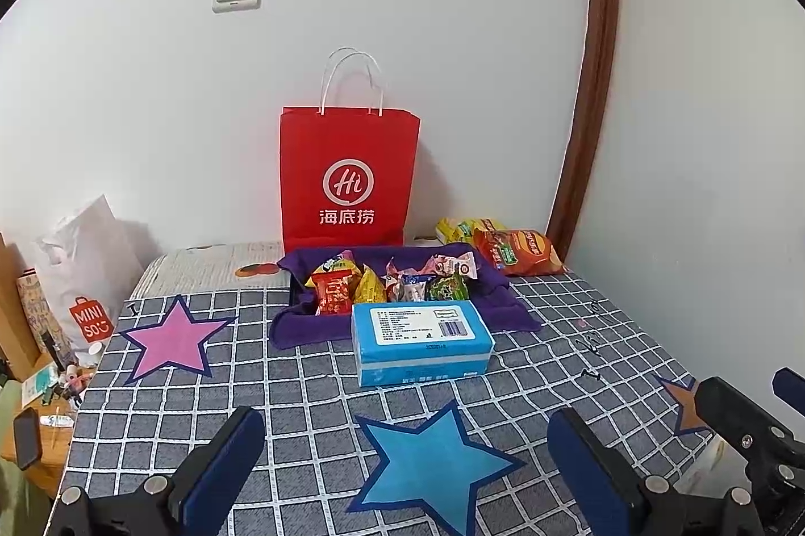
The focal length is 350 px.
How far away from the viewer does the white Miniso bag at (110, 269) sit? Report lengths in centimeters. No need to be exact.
Its depth is about 46 cm.
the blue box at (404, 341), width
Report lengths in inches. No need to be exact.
I'd estimate 4 in.
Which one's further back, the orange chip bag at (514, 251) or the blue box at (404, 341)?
The orange chip bag is the more distant one.
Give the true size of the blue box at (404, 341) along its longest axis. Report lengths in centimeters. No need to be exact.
About 16 cm, I think.
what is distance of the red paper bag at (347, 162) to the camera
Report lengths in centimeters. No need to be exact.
I'd estimate 53 cm.
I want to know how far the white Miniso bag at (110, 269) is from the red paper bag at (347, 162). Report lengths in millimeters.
About 477 mm apart.
